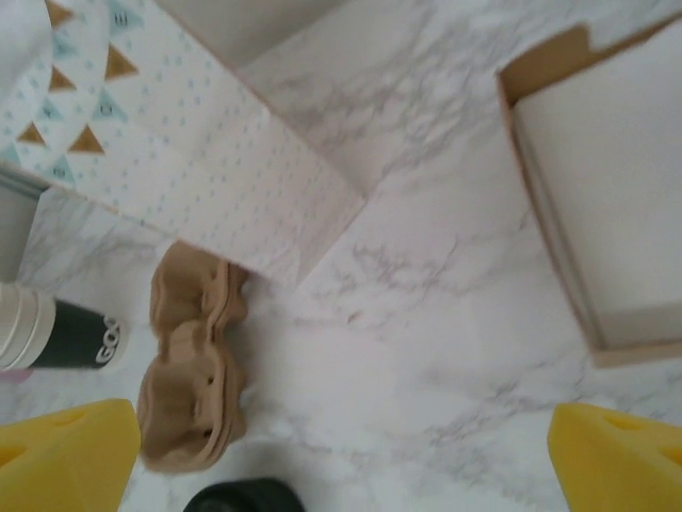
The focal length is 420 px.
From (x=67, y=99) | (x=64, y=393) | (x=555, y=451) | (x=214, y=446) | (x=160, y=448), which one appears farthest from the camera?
(x=64, y=393)

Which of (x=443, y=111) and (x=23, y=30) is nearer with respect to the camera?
(x=23, y=30)

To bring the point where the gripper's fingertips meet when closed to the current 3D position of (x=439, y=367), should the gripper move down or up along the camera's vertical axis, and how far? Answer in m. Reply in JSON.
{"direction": "down", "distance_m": 0.042}

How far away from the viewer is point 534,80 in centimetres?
30.6

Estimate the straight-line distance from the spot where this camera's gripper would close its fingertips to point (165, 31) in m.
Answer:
0.219

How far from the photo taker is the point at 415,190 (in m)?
0.364

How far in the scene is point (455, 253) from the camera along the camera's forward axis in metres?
0.325

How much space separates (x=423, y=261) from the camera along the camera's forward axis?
337 mm

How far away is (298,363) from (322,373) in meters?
0.027

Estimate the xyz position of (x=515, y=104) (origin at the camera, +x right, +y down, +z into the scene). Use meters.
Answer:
(0.135, -0.120, 0.322)

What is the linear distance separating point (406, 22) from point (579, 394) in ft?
1.270

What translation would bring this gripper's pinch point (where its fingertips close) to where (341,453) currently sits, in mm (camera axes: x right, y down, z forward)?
(0, 113, 227)

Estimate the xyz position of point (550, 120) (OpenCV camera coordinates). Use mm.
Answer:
(152, -101, 302)

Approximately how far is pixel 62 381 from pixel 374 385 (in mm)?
469

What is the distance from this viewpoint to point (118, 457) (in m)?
0.087

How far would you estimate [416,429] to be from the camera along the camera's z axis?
297 mm

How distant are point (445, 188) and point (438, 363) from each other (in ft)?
0.467

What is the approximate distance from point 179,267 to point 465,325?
0.960 ft

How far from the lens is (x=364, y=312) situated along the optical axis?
35.0cm

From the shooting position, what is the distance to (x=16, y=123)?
0.209 meters

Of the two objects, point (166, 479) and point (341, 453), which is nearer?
point (341, 453)

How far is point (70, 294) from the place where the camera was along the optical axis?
0.625m

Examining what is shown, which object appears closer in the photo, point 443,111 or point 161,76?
point 161,76

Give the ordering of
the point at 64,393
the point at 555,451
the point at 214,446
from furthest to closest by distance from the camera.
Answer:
the point at 64,393 > the point at 214,446 > the point at 555,451

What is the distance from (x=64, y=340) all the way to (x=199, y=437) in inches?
7.68

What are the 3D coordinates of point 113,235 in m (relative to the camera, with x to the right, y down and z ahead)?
(-0.336, -0.036, 0.617)

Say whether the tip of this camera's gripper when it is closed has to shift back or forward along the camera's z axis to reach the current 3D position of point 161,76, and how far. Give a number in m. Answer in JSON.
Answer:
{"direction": "forward", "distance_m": 0.137}
